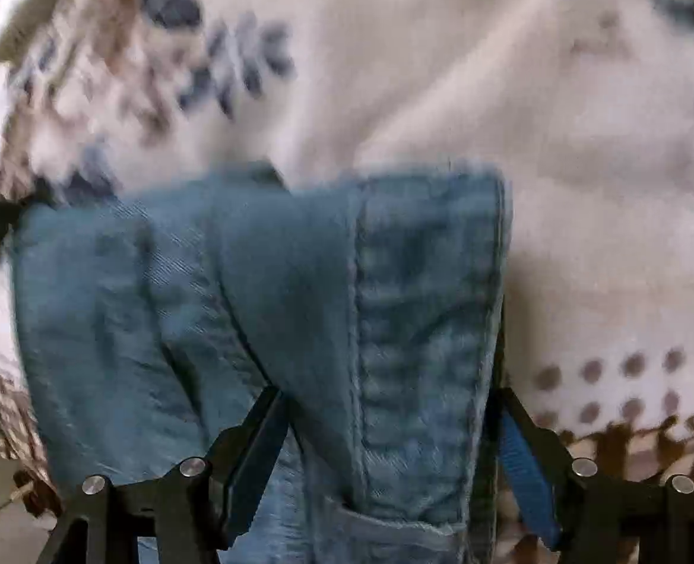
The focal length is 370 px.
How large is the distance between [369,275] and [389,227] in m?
0.01

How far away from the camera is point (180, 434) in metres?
0.15

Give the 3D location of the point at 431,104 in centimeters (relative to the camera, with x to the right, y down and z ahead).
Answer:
(3.0, -6.7, 11.8)

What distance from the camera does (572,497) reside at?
0.184ft

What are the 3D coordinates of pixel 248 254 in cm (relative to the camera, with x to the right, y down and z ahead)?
(-3.5, -1.0, 12.0)

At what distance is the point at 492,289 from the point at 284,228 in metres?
0.07

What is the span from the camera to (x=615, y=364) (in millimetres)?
106

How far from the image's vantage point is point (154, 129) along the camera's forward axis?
6.37 inches

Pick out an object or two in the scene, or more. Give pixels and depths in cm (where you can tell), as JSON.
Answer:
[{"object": "folded blue denim pants", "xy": [283, 347]}, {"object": "flowered blanket", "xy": [598, 204], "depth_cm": 10.4}]

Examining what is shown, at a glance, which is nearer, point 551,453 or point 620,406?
point 551,453

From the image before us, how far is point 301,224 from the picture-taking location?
113mm

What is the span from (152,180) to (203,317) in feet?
0.30

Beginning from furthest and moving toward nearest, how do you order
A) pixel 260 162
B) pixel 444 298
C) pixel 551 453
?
pixel 260 162 → pixel 444 298 → pixel 551 453

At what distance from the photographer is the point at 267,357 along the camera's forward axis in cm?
12.5

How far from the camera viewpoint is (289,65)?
13.1 cm

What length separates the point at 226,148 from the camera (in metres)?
0.15

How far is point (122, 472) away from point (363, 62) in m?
0.25

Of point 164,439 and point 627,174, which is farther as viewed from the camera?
point 164,439
